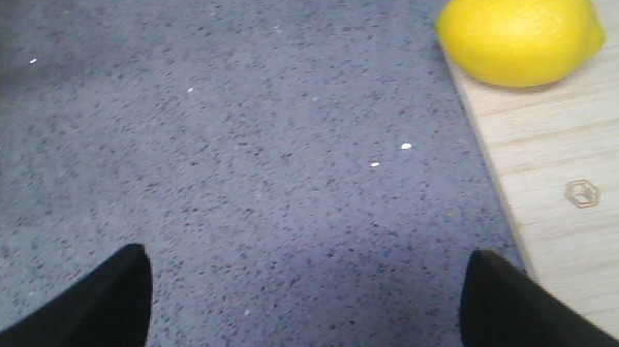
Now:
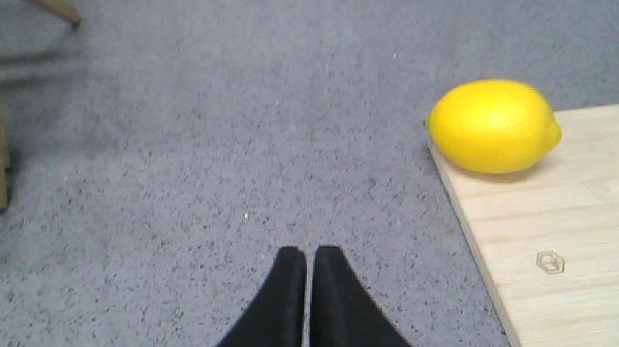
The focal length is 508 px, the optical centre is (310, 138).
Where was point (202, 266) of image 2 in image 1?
[195, 210]
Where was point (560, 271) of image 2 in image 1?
[593, 203]
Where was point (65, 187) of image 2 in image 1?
[36, 125]
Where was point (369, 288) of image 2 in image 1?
[377, 227]
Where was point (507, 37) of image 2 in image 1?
out of view
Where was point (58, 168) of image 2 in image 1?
[23, 103]
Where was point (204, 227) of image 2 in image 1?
[191, 164]
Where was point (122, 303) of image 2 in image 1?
hidden
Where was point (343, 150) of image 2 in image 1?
[340, 55]
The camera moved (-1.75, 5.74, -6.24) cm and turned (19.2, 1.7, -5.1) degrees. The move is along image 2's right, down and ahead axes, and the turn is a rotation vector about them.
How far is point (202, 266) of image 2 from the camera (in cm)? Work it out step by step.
Match in image 1: (195, 210)
Lens distortion: small
With the camera's turn undone = (195, 210) rotated by (-19.2, -1.7, 5.1) degrees = (150, 388)
Shift in y = 388 - 266 = 122 px
Pixels from centre = 388 - 138 = 250 px
Depth = (focal length * move down - pixels from centre * move ahead) / shift = (508 * 5.74 - 250 * (-6.24)) / 122 = (2915.92 - (-1560)) / 122 = 4475.92 / 122 = 36.7 cm
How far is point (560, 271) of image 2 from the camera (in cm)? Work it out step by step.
Match in image 1: (593, 203)
Lens distortion: small
With the camera's turn undone = (593, 203) rotated by (-19.2, -1.7, 5.1) degrees = (589, 416)
Shift in y = 416 - 271 = 145 px
Pixels from centre = 416 - 138 = 278 px
Depth = (focal length * move down - pixels from centre * move ahead) / shift = (508 * 5.74 - 278 * (-6.24)) / 145 = (2915.92 - (-1734.72)) / 145 = 4650.64 / 145 = 32.1 cm
